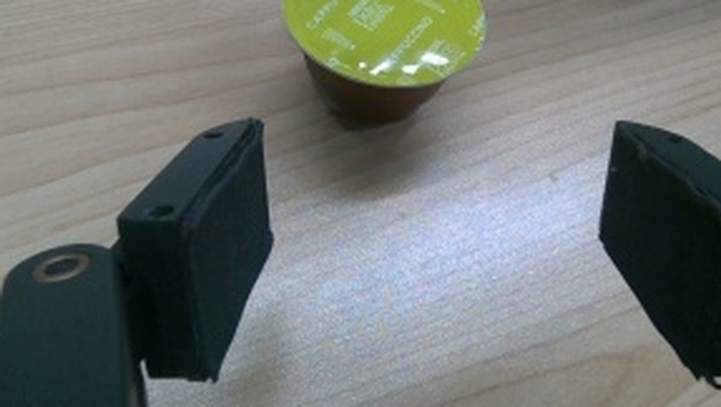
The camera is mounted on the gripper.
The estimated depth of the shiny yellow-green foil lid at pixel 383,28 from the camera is 13.4 centimeters.
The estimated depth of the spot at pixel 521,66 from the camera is 18.3 centimeters.
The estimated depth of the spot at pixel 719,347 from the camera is 7.6 centimeters.
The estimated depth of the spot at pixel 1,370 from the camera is 5.8 centimeters.
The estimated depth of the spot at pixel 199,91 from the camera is 16.5 centimeters.
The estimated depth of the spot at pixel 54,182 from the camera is 14.7 centimeters.
